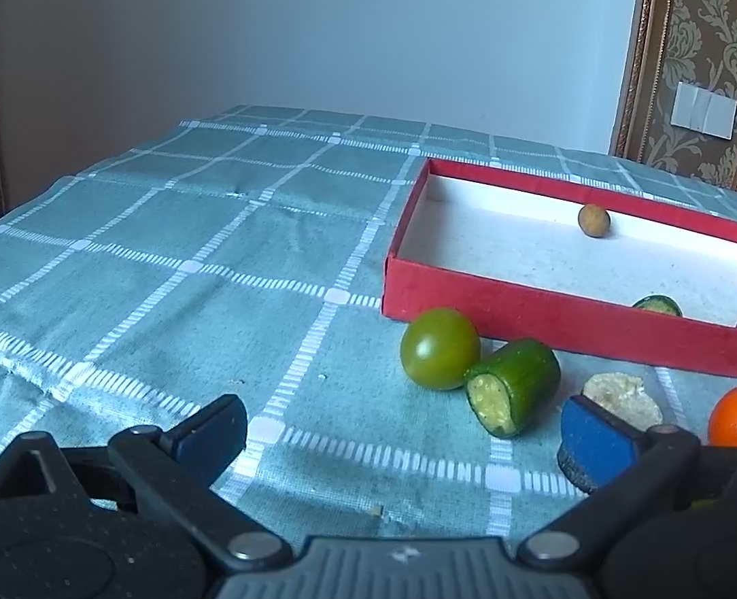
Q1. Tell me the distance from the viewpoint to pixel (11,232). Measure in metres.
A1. roughly 0.304 metres

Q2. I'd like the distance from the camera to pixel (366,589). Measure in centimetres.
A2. roughly 5.4 centimetres

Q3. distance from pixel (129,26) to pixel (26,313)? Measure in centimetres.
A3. roughly 75.9 centimetres

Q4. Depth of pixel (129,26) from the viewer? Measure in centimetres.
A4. roughly 74.2 centimetres

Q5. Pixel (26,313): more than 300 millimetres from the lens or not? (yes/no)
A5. no

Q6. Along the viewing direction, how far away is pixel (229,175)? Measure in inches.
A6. roughly 16.5 inches

